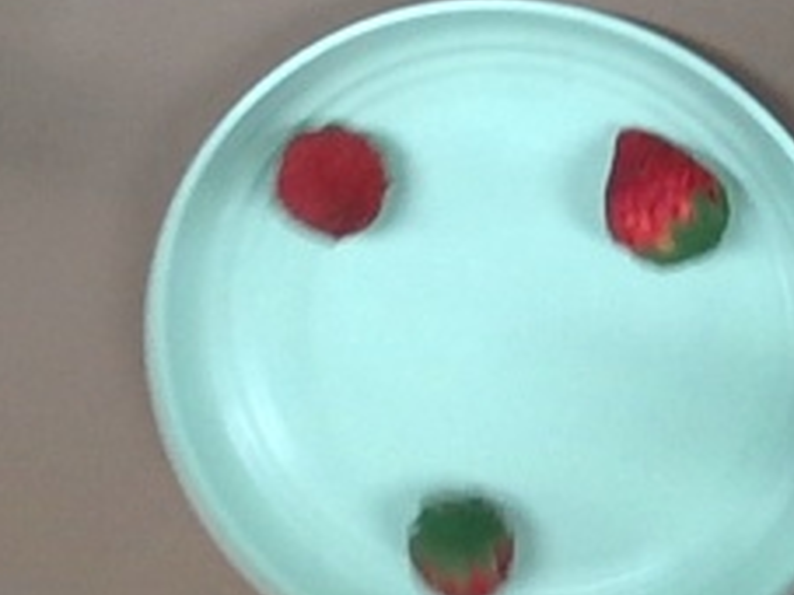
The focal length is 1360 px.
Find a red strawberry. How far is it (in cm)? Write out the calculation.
Pixel: (659, 197)
Edges: (606, 186), (725, 214)
Size in pixels = sqrt((725 - 606)^2 + (214 - 186)^2) = 122 px
Actual size ≈ 3.1 cm
Distance from the camera = focal length * actual size / size in pixels = 1360 * 3.1 / 122 = 34.6 cm
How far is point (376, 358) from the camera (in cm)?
39.8
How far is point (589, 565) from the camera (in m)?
0.396
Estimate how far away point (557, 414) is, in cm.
39.0
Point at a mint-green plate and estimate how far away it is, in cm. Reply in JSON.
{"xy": [669, 421], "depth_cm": 38.3}
